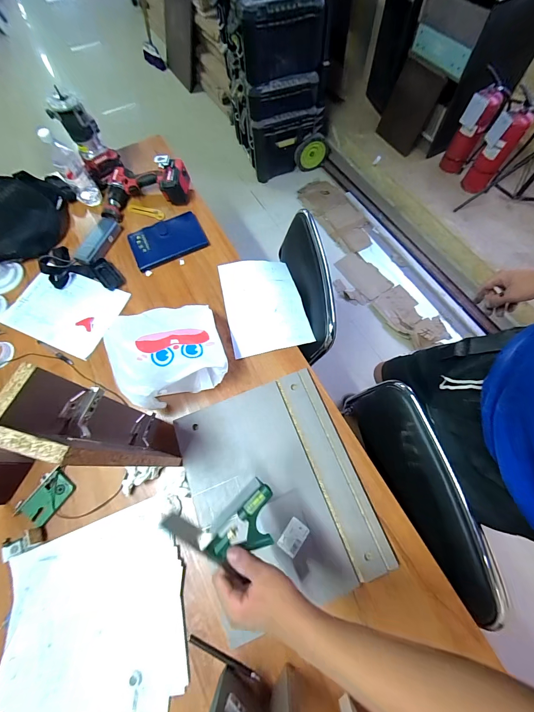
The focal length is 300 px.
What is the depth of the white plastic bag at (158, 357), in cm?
67.7
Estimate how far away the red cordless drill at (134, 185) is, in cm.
93.2
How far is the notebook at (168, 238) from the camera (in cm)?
87.9
